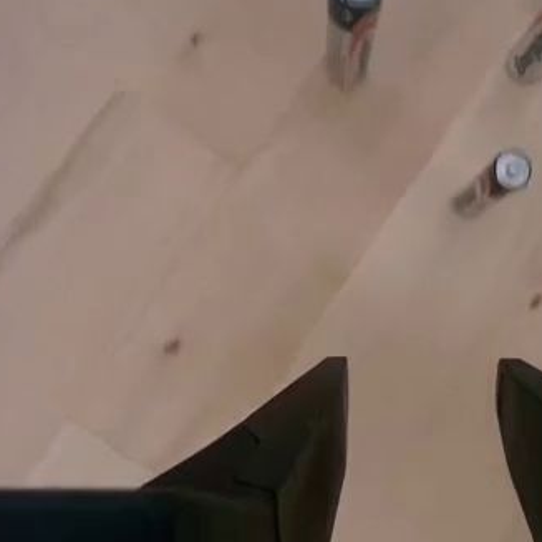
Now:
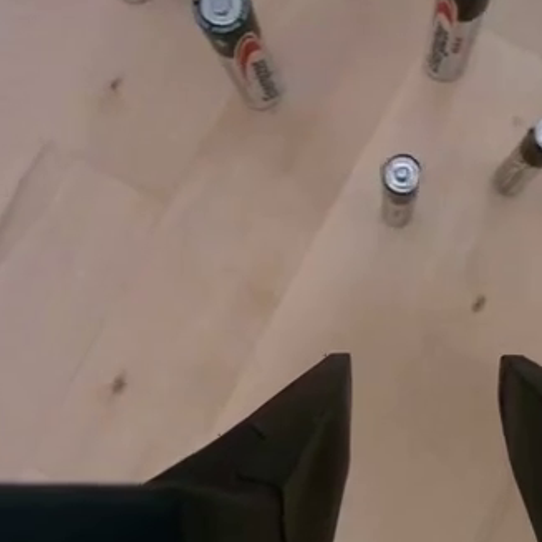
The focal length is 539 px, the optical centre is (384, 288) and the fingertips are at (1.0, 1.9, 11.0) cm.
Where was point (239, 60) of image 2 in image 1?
[353, 35]
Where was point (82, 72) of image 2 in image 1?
[163, 22]
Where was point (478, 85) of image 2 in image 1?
out of view
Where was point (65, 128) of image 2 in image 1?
[141, 80]
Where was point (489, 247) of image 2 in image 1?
out of view
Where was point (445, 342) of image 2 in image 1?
[500, 335]
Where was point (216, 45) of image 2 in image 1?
[338, 16]
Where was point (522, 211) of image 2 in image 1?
out of view
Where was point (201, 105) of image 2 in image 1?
[282, 74]
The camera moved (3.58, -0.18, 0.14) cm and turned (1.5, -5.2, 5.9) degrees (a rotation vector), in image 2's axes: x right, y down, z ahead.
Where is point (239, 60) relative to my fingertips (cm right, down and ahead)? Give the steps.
In image 1: (353, 35)
Lens distortion: small
Without the rotation = (353, 35) rotated by (-1.5, 5.2, -5.9) degrees = (377, 55)
Parallax in x = 377 - 239 = 138 px
Pixels from centre = 377 - 384 = -7 px
Depth = (focal length * move right - pixels from centre * move ahead) / parallax = (539 * 3.58 - (-7) * 0.14) / 138 = (1929.62 - (-0.98)) / 138 = 1930.6 / 138 = 14.0 cm
Right of the camera = (x - centre x) * depth / focal length = (239 - 384) * 14.0 / 539 = -3.8 cm
Down from the camera = (y - centre y) * depth / focal length = (60 - 288) * 14.0 / 539 = -5.9 cm
From the fingertips = (right, down, depth) - fingertips = (-3.8, -5.9, 14.0) - (1.0, 1.9, 11.0) = (-4.8, -7.8, 3.0) cm
Would closing now pinch that exact spot? no
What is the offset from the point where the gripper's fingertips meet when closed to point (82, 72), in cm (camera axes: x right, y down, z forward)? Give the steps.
In image 1: (163, 22)
Lens distortion: small
Without the rotation = (163, 22) rotated by (-1.5, 5.2, -5.9) degrees = (196, 68)
Parallax in x = 196 - 82 = 114 px
Pixels from centre = 196 - 384 = -188 px
Depth = (focal length * move right - pixels from centre * move ahead) / parallax = (539 * 3.58 - (-188) * 0.14) / 114 = (1929.62 - (-26.32)) / 114 = 1955.94 / 114 = 17.2 cm
Right of the camera ≈ -9.8 cm
Down from the camera ≈ -7.0 cm
From the fingertips = (right, down, depth) - fingertips = (-9.8, -7.0, 17.2) - (1.0, 1.9, 11.0) = (-10.8, -8.9, 6.2) cm
Would closing now pinch that exact spot? no
